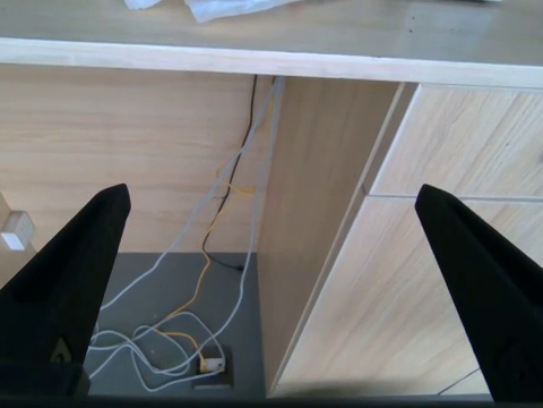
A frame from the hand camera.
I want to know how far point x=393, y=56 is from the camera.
0.295 m

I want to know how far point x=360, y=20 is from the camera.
0.334 m

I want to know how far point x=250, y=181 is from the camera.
1.042 m

